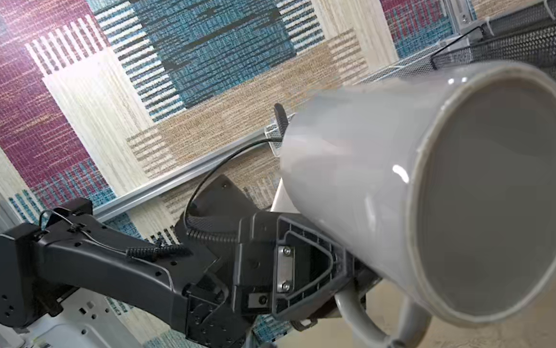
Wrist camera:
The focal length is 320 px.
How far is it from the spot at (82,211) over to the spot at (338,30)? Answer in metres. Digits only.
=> 0.56
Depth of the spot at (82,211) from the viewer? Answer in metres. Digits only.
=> 0.41
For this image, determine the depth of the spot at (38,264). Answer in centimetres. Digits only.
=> 40
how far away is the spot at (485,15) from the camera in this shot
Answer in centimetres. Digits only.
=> 61
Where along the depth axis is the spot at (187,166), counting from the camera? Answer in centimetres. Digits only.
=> 72
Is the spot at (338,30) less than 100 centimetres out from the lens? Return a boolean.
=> true
